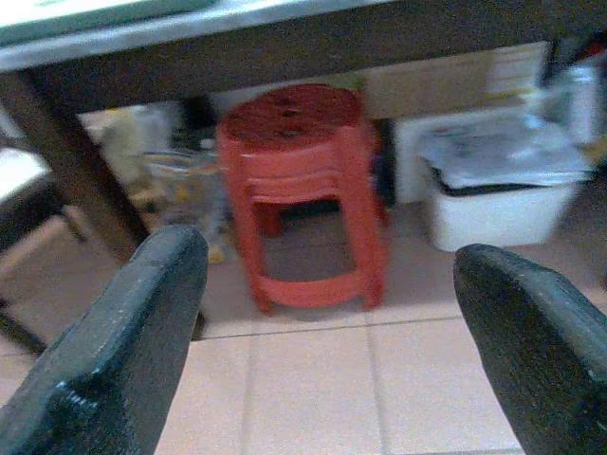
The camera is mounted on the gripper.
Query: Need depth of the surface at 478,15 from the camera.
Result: About 44.6 centimeters from the camera.
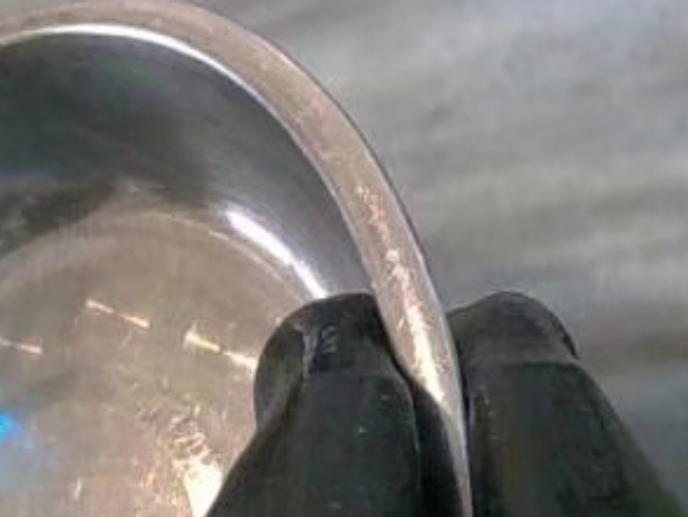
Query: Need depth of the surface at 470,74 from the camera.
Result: About 19.8 centimeters from the camera.
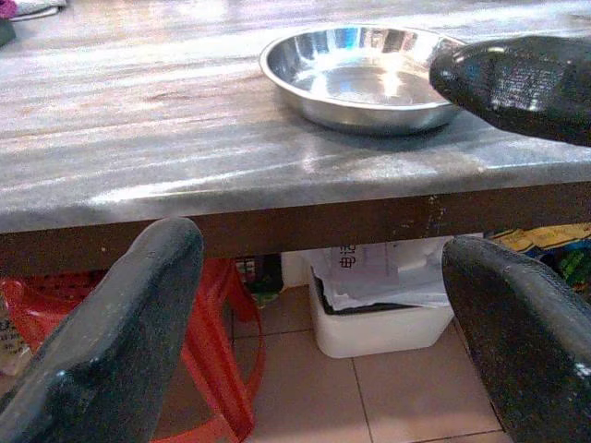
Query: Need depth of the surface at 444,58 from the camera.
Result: About 12.7 centimeters from the camera.
